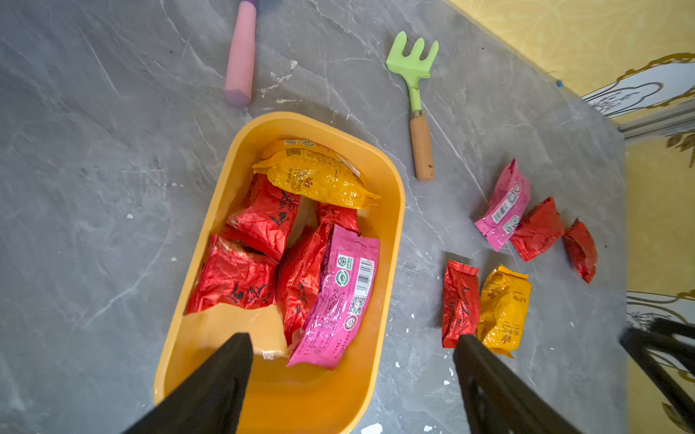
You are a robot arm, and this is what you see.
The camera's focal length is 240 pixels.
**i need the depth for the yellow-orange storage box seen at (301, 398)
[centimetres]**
23.0 centimetres.

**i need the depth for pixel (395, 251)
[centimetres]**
23.2 centimetres.

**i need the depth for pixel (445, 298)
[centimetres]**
31.9 centimetres.

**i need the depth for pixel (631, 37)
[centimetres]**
42.3 centimetres.

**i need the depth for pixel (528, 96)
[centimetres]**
45.4 centimetres.

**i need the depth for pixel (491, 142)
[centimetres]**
40.1 centimetres.

